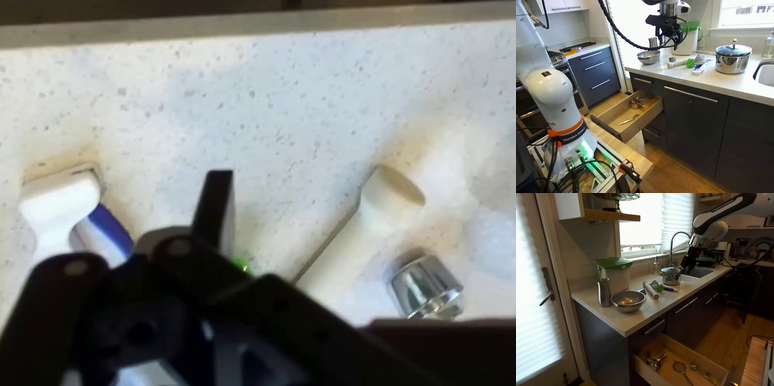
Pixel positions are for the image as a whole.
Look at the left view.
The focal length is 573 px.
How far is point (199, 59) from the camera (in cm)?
32.1
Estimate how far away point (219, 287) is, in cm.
9.9
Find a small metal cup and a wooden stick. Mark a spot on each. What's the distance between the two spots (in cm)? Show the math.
Small metal cup: pixel (426, 287), depth ≈ 41.7 cm
Wooden stick: pixel (355, 237), depth ≈ 38.4 cm
Gap across the image ≈ 7.0 cm
Depth gap = 41.7 - 38.4 = 3.3 cm
Straight-line distance = √(gap across the image² + depth gap²) = √(7.0² + 3.3²) = 7.7 cm
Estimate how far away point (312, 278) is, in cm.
39.9
